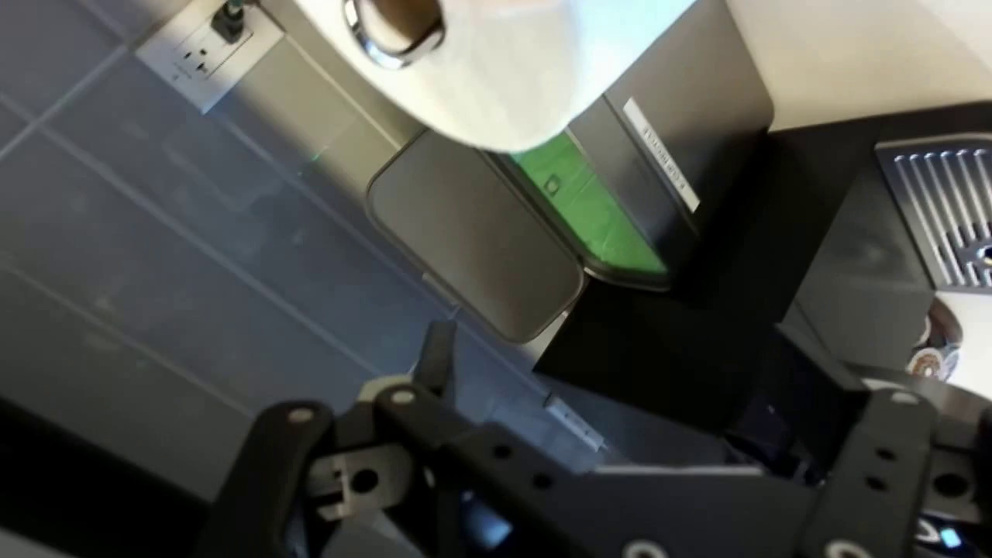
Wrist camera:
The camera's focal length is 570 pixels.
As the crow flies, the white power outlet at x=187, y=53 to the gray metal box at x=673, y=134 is 17.1 inches.
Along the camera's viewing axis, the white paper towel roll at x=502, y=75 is 7.7 inches out.
